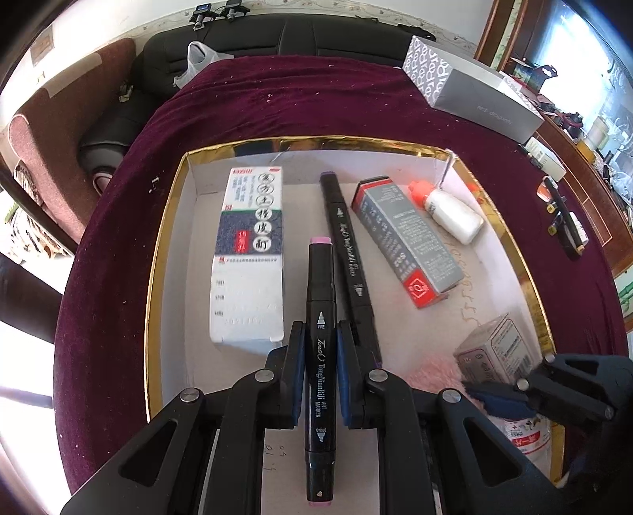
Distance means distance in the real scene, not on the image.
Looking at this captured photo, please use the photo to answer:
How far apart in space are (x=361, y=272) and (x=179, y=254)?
4.29 inches

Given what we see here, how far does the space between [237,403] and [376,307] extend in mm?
102

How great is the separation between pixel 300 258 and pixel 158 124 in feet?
0.860

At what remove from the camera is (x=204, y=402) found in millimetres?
65

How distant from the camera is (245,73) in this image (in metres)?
0.314

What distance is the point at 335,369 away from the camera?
0.106 meters

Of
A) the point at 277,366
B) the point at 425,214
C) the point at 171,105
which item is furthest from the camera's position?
the point at 171,105

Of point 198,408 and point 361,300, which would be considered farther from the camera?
point 361,300

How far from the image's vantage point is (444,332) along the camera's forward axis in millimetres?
141

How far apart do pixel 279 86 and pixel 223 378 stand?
14.80 inches

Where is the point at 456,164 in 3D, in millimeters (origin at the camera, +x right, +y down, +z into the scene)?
(126, -94, 180)

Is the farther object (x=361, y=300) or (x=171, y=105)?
(x=171, y=105)

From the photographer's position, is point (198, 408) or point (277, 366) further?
point (277, 366)

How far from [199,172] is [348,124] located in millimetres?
187

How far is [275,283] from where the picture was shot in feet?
0.356

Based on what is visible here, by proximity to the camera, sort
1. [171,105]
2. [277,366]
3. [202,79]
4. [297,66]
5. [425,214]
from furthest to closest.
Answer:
[297,66] → [202,79] → [171,105] → [425,214] → [277,366]

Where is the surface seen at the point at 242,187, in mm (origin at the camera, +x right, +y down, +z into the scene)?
(-45, -47, 133)

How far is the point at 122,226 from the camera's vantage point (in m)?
0.146

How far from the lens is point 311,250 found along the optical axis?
13.2 cm

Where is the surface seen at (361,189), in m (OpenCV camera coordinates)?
(0.030, -0.054, 0.159)

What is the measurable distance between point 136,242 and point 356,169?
0.603 ft

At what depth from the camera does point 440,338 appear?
0.139 metres

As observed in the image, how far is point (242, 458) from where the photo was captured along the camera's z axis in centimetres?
4.4
